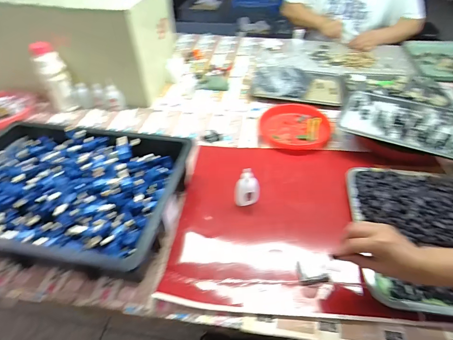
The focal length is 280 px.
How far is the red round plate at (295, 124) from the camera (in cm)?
76.8
